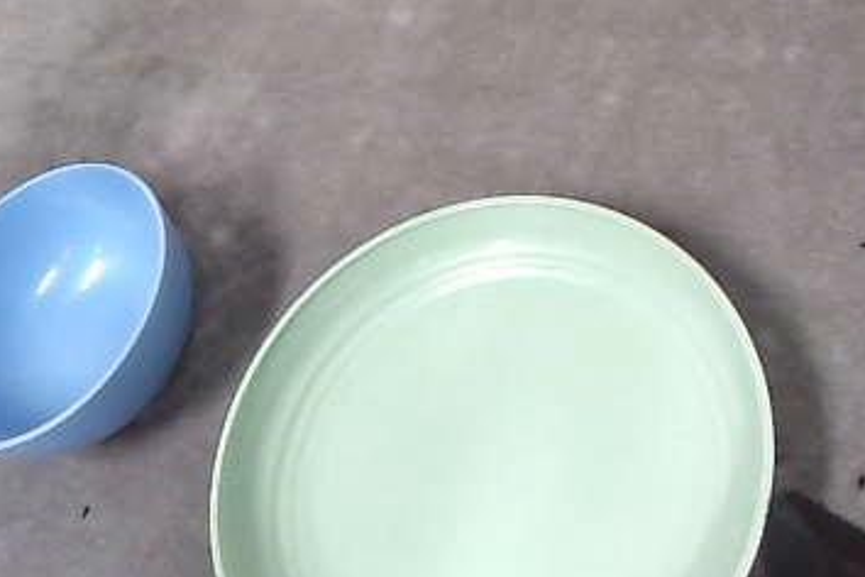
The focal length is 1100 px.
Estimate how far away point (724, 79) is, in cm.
42.9
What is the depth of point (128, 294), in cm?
51.1
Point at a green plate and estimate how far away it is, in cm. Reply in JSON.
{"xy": [494, 465], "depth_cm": 38.5}
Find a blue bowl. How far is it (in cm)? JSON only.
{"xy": [54, 316], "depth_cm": 52.1}
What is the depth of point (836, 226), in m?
0.379
